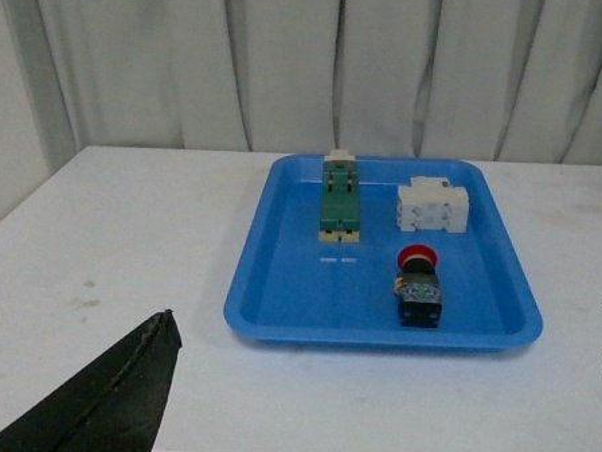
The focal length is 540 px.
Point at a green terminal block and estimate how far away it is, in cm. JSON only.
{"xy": [340, 193], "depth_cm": 60.3}
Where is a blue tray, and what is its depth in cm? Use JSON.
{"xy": [304, 289], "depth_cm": 50.5}
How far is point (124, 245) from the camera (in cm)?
56.8
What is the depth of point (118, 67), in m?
0.691
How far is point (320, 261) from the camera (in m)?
0.544
